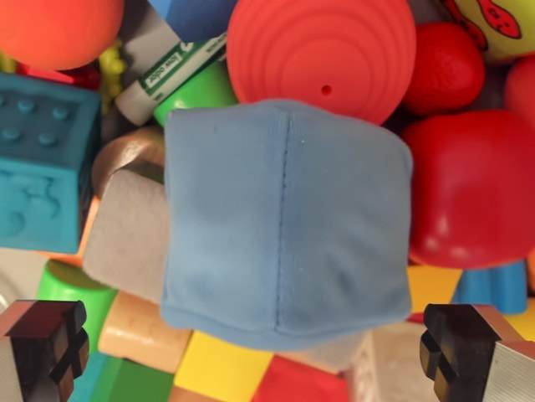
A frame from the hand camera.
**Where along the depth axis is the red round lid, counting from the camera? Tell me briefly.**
About 14.9 cm.

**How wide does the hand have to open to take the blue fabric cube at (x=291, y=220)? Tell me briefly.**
About 8.8 cm.

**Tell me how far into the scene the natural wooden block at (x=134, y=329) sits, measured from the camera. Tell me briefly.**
It's about 23.0 cm away.

